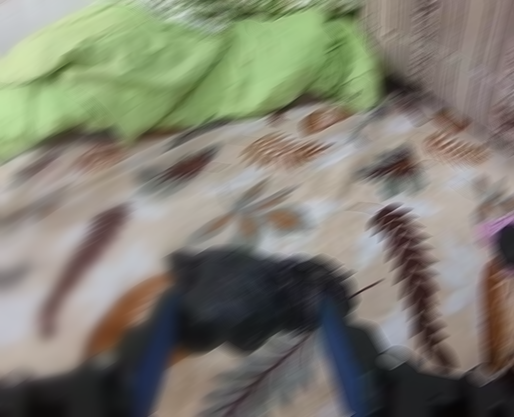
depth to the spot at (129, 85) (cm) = 58
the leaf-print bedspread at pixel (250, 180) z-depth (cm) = 48
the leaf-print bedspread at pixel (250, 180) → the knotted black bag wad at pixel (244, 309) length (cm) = 38
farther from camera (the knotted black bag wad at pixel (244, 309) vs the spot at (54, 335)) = spot at (54, 335)
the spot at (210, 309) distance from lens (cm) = 11
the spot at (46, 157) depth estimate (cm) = 59
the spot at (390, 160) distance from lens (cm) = 50
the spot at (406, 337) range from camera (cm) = 24
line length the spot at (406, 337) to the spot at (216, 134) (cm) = 52
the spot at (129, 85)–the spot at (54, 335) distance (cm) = 51
